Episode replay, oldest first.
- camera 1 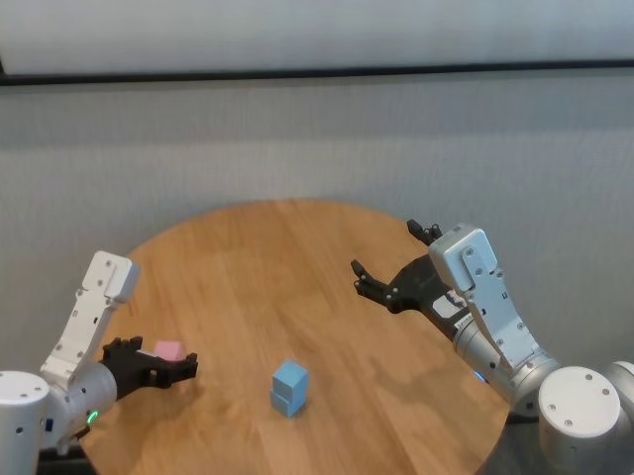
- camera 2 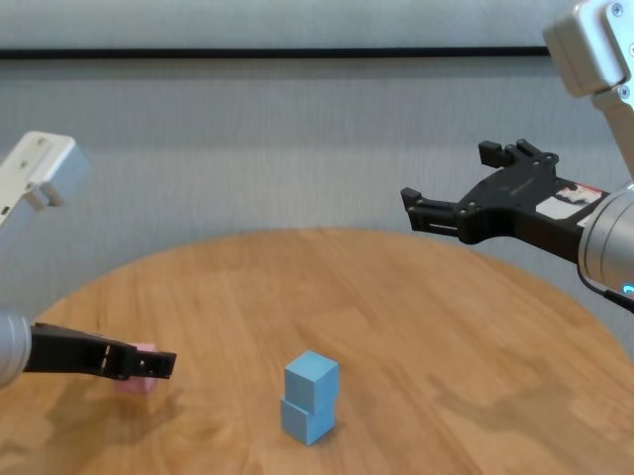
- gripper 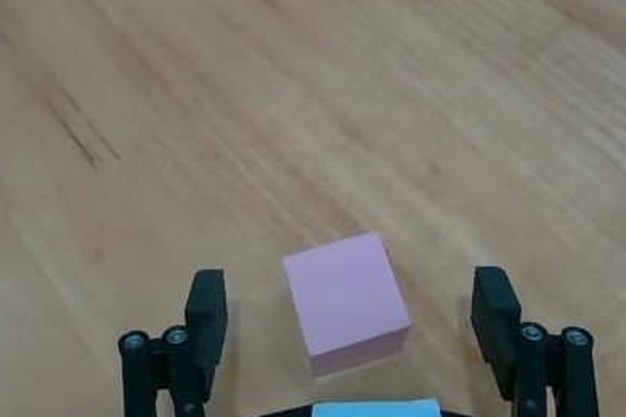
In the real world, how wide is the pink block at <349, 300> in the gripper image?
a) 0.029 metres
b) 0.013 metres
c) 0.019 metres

a

